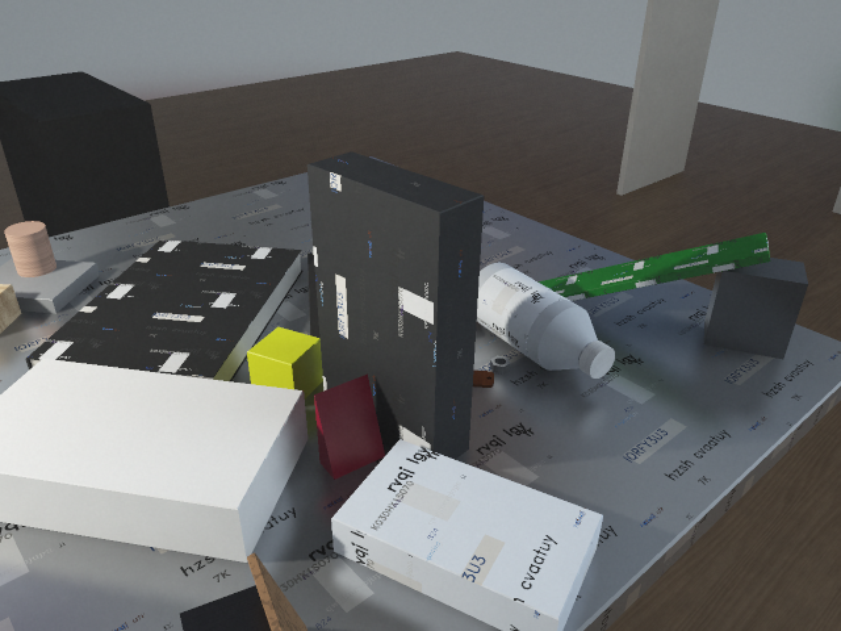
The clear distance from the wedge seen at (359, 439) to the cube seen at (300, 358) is 6.9cm.
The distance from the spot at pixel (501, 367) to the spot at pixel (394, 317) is 17.9cm.
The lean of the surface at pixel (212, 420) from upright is 90 degrees.
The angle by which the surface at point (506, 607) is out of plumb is 0 degrees.
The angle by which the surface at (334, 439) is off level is 71 degrees.
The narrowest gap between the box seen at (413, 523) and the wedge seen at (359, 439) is 2.0cm.
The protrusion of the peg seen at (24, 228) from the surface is 4.8cm.
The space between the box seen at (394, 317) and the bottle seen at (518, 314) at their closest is 11.2cm.
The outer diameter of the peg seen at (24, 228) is 3.9cm.
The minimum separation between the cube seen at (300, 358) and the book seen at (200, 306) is 2.5cm.
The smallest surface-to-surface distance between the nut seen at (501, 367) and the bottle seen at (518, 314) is 1.3cm.
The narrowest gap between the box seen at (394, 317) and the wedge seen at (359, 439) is 0.5cm.
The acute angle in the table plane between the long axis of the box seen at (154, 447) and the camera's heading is 80 degrees.
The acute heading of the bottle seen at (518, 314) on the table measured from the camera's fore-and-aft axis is 35 degrees.
